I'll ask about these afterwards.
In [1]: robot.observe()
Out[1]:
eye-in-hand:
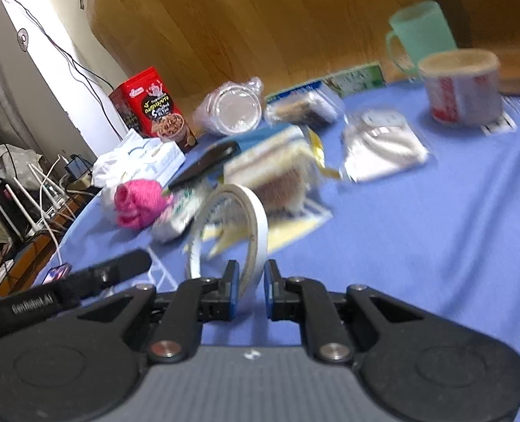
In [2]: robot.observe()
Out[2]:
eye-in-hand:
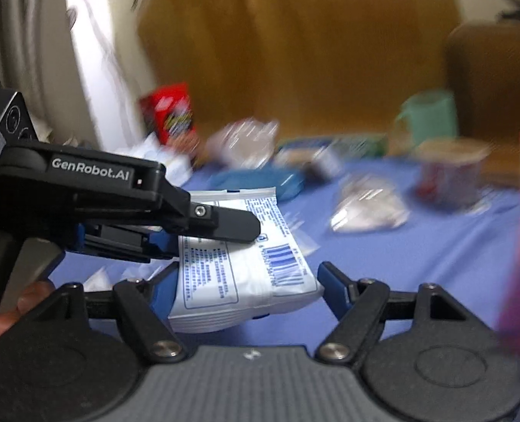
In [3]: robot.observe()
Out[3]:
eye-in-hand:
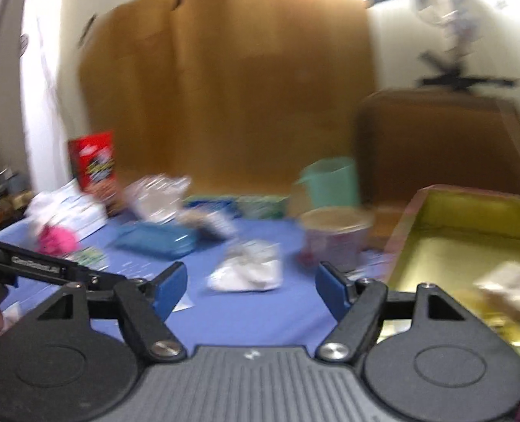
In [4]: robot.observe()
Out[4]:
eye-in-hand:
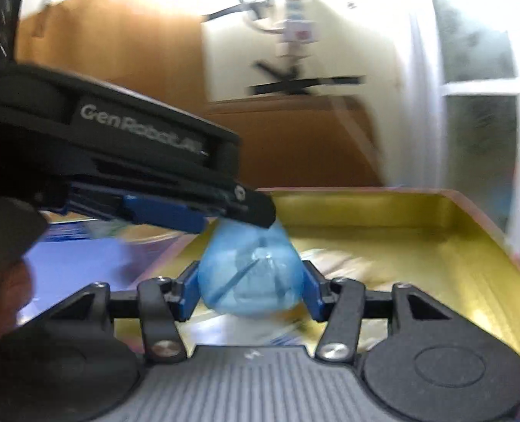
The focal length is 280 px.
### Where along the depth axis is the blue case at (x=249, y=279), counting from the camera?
about 11.9 centimeters

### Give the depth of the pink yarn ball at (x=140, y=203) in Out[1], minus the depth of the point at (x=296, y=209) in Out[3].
-19.3 centimeters

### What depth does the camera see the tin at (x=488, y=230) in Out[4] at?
about 22.6 centimeters

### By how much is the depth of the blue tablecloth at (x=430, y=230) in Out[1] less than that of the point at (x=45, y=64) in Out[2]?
56.8 centimeters

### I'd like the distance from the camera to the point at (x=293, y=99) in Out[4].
about 51.4 centimeters

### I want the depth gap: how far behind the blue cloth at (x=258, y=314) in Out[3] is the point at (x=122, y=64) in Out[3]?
about 33.8 centimeters

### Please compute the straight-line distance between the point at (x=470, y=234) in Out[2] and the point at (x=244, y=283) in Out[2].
about 21.2 centimeters

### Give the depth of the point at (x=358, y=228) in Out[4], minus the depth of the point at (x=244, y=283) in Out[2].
27.3 centimeters

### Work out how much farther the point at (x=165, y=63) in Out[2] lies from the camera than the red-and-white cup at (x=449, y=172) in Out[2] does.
about 41.5 centimeters

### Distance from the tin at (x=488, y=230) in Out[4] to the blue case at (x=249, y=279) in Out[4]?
about 26.4 centimeters

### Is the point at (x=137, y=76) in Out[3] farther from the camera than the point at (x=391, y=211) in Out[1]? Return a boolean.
true

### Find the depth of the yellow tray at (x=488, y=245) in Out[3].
about 29.4 centimeters

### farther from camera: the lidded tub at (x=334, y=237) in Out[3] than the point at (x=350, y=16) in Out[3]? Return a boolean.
false

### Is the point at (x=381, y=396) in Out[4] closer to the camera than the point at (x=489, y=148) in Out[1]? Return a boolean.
true

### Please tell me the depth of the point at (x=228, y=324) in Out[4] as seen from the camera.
about 21.8 centimeters

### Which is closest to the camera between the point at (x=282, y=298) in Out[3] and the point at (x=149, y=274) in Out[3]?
the point at (x=282, y=298) in Out[3]

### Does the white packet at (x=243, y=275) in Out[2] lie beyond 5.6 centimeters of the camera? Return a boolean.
true

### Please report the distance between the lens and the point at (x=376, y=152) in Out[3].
about 47.3 centimeters

